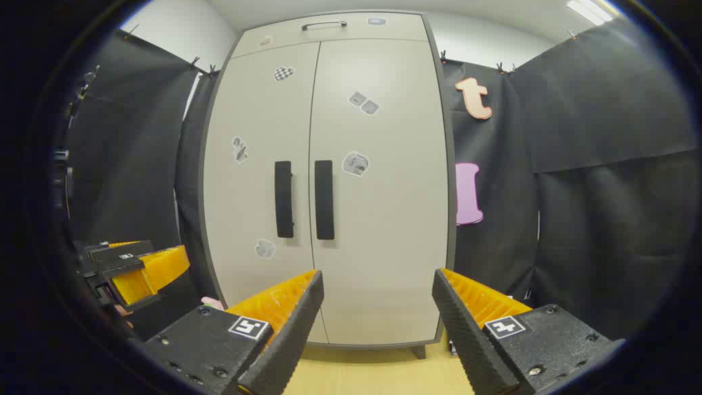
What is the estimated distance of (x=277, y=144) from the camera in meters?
0.392

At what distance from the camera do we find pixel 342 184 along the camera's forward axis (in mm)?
385

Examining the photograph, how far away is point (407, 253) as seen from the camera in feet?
1.252

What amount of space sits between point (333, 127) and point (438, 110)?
206 mm

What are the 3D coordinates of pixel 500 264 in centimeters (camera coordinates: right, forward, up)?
(73.5, 85.0, -39.4)

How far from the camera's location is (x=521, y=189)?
82.6 centimetres

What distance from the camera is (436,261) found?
37.7cm

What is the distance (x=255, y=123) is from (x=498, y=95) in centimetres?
116.9

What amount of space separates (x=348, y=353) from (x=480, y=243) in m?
0.773

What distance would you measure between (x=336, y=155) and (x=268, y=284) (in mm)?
335

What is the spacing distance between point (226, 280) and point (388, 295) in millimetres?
368

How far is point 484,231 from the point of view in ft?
2.818

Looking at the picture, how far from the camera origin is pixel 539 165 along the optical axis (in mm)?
766

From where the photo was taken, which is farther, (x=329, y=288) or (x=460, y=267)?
(x=460, y=267)

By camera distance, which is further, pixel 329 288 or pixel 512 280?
pixel 512 280

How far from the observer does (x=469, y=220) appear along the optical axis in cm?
84.6

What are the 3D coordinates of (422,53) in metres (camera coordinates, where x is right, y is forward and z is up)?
(0.149, 0.362, 0.361)

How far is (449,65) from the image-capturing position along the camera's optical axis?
2.921 ft

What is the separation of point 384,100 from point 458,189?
2.142 feet

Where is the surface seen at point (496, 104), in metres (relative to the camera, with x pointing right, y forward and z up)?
(0.742, 0.845, 0.551)

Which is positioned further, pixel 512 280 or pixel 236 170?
pixel 512 280
